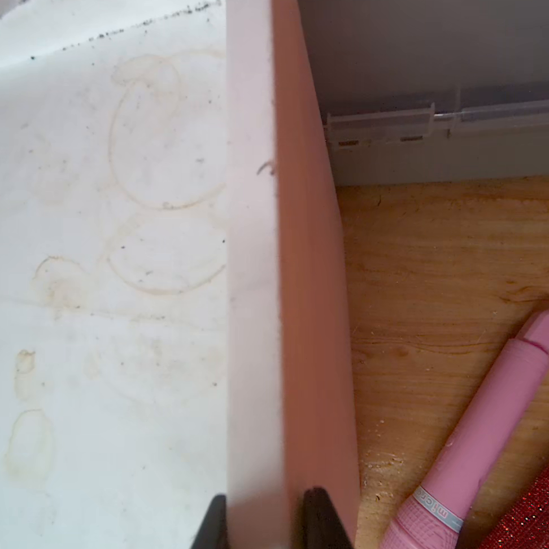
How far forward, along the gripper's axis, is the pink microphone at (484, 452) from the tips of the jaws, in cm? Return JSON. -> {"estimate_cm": 14.3}
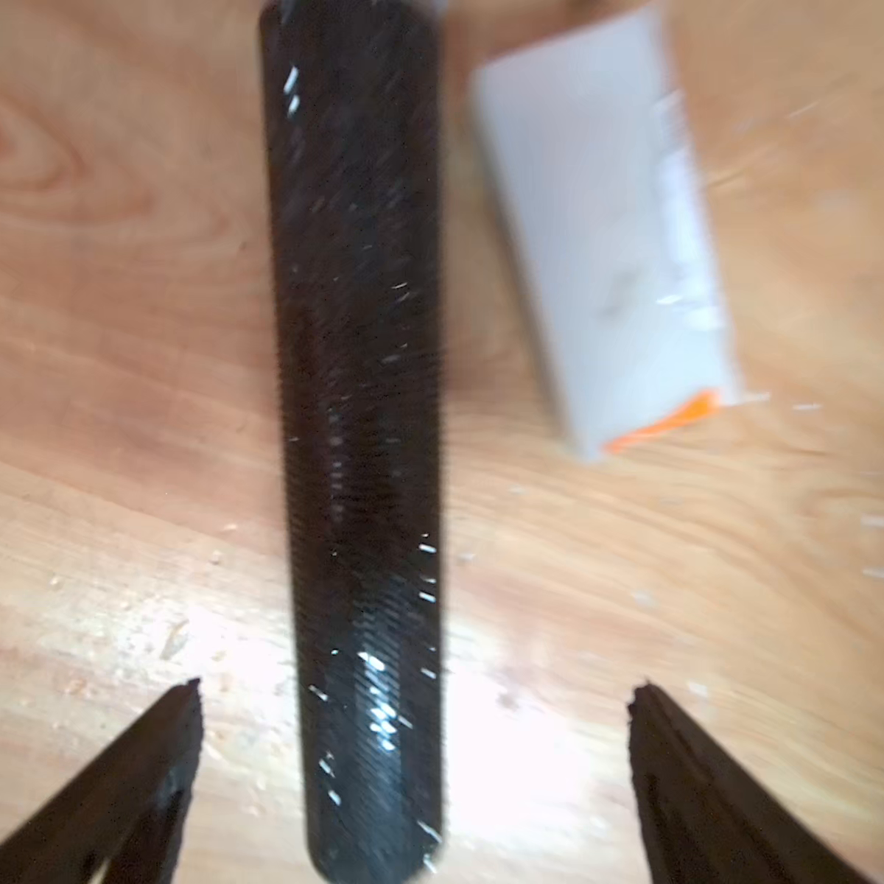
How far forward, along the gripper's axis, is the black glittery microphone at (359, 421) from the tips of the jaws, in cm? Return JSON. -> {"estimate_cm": 3.0}
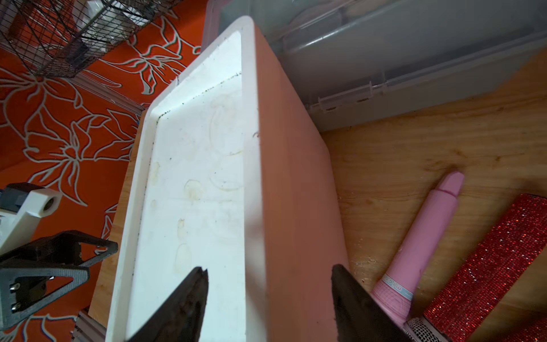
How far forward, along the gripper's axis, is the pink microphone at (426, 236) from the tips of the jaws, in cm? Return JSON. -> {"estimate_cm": 12.9}
